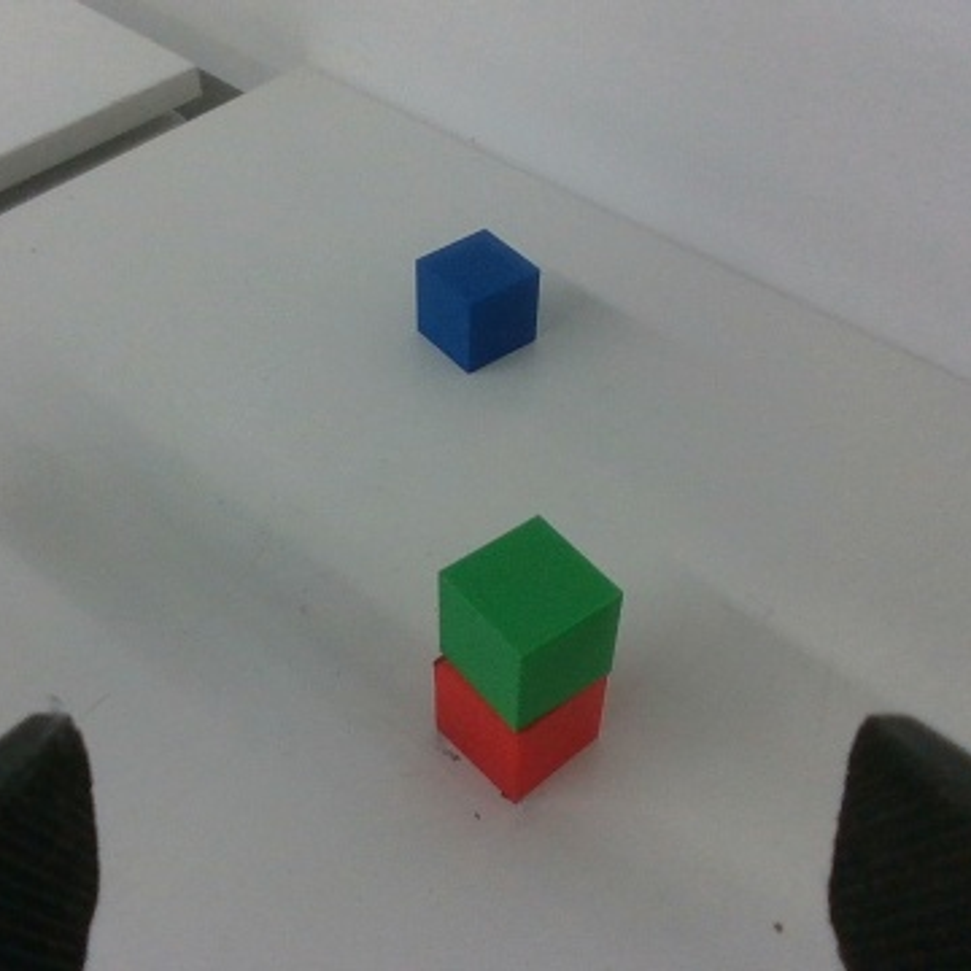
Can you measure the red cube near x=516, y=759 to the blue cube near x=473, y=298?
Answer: I get 274 mm.
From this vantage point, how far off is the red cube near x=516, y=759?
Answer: Estimated at 479 mm.
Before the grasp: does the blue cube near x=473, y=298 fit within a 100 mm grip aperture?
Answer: yes
